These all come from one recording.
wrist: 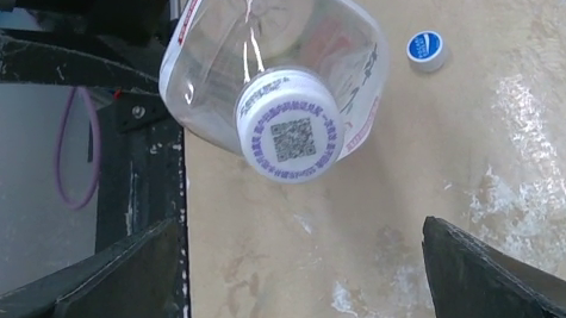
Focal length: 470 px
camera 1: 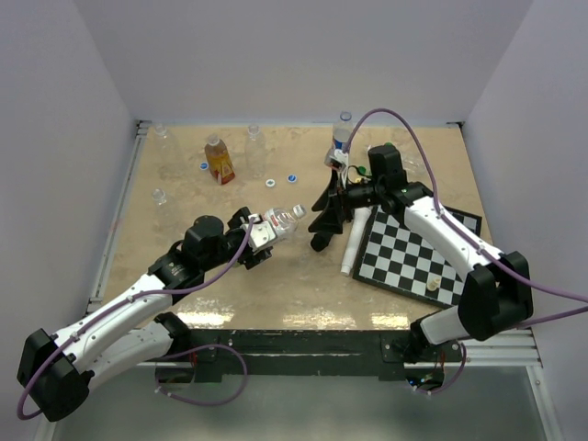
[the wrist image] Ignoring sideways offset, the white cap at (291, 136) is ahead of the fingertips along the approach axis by 0.6 cm.
